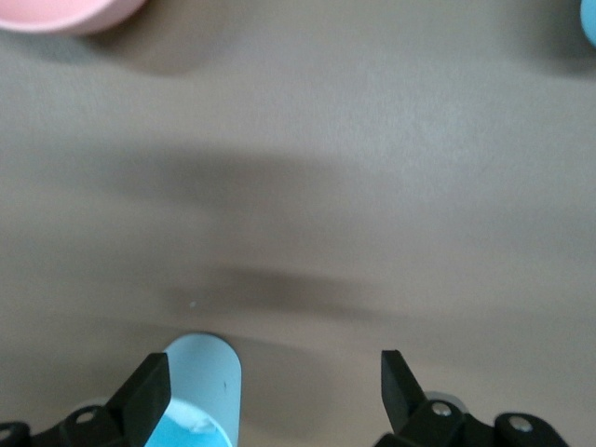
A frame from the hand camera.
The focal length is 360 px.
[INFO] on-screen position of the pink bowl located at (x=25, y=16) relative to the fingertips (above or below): above
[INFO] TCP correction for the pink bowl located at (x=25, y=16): left: 13.9 cm, up: 16.9 cm
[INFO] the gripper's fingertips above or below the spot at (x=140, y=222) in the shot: below
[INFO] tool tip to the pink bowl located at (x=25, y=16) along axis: 5.4 cm
